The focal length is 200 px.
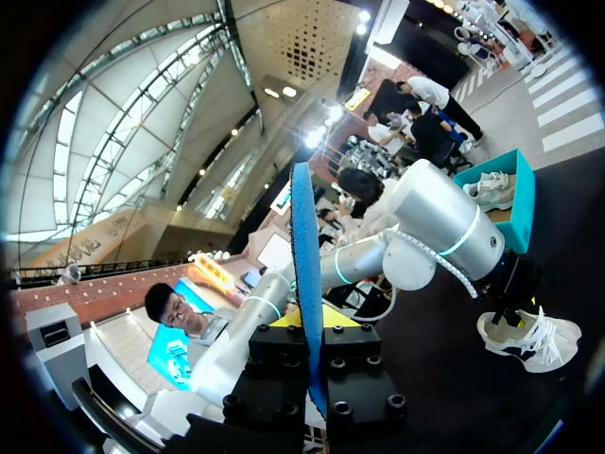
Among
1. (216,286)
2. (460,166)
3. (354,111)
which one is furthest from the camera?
(354,111)

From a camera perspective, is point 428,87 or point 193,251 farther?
point 193,251

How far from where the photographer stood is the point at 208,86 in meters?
3.415

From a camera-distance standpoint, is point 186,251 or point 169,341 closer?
point 169,341

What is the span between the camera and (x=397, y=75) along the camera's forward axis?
4.293 meters

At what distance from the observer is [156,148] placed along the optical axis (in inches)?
131.19

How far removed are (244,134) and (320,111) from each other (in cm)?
257.4

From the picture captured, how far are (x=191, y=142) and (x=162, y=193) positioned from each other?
1591 mm

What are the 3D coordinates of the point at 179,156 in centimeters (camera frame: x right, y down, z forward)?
(-359.6, -200.2, 405.6)

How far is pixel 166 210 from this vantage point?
442.1 centimetres

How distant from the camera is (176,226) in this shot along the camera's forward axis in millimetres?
4759

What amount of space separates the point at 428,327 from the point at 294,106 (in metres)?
6.606

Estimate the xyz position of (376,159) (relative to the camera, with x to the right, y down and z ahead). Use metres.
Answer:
(1.406, -1.697, 4.251)

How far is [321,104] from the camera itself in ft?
17.816

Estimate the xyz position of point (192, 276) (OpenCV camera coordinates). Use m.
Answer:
(-2.974, 1.058, 4.055)

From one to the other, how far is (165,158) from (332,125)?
501.9 centimetres

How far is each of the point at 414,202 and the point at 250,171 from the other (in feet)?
22.409

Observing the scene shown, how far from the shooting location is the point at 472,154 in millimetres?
2076

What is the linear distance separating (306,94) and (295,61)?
118.6 cm

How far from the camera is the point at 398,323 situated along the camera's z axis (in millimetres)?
725

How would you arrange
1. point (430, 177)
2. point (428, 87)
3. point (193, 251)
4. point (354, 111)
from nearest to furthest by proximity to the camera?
point (430, 177), point (428, 87), point (354, 111), point (193, 251)

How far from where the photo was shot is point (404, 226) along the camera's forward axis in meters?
0.259

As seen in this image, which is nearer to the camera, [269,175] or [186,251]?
[186,251]
